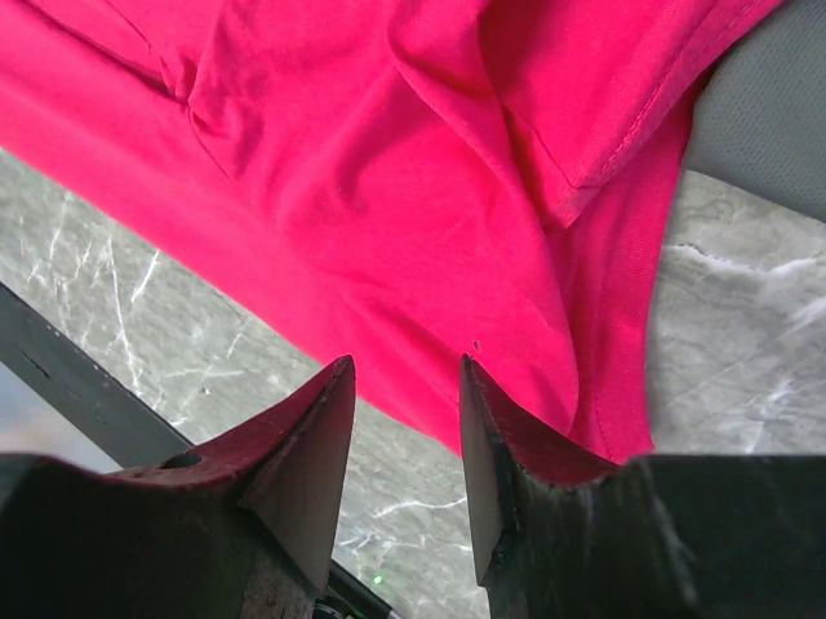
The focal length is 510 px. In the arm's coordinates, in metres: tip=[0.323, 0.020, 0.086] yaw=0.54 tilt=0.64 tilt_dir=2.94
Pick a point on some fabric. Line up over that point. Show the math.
Fabric: pixel (758, 136)
Spot straight below the gripper: (489, 290)
Error right in the image ≈ 0.076 m
Error up in the image ≈ 0.063 m
Image right, in the arm's axes = (cos(yaw), sin(yaw)) = (cos(0.54), sin(0.54)) = (0.858, 0.514)
Image up, in the arm's axes = (-sin(yaw), cos(yaw)) = (-0.514, 0.858)
Move = error right · image right + error up · image up = 0.076 · (0.858, 0.514) + 0.063 · (-0.514, 0.858) = (0.033, 0.093) m
New position = tip + move = (0.323, 0.020) + (0.033, 0.093) = (0.356, 0.113) m
Distance to move = √(0.033² + 0.093²) = 0.099 m
Already lined up (within 0.02 m)? 0.099 ≥ 0.02, so no
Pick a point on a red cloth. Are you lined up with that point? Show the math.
Red cloth: pixel (422, 183)
Spot straight below the gripper: (489, 290)
Error right in the image ≈ -0.031 m
Error up in the image ≈ 0.038 m
Image right, in the arm's axes = (cos(yaw), sin(yaw)) = (cos(0.54), sin(0.54)) = (0.858, 0.514)
Image up, in the arm's axes = (-sin(yaw), cos(yaw)) = (-0.514, 0.858)
Move = error right · image right + error up · image up = -0.031 · (0.858, 0.514) + 0.038 · (-0.514, 0.858) = (-0.046, 0.017) m
New position = tip + move = (0.323, 0.020) + (-0.046, 0.017) = (0.277, 0.037) m
Distance to move = √((-0.046)² + 0.017²) = 0.049 m
Lined up (within 0.02 m)? 0.049 ≥ 0.02, so no
